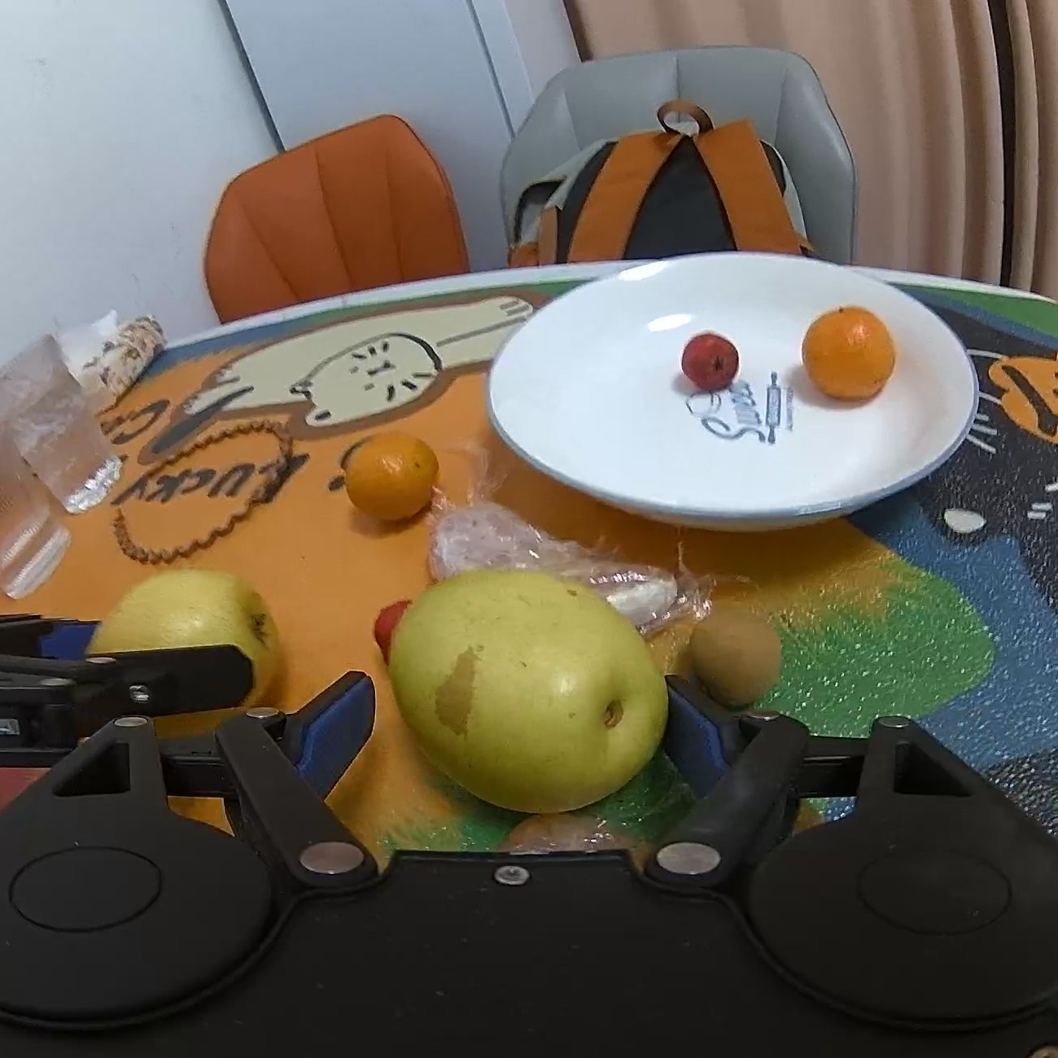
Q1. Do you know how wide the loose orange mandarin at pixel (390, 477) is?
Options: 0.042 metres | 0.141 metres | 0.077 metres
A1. 0.042 metres

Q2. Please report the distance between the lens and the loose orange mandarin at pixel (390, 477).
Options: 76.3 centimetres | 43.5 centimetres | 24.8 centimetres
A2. 24.8 centimetres

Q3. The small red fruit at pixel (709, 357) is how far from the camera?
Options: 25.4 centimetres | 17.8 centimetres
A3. 25.4 centimetres

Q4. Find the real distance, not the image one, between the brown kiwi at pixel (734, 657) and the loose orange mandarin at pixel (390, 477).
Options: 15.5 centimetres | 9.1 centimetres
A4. 15.5 centimetres

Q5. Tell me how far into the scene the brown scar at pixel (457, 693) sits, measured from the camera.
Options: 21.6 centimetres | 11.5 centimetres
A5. 11.5 centimetres

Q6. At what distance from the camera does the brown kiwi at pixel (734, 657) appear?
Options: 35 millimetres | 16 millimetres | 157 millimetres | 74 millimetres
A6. 157 millimetres

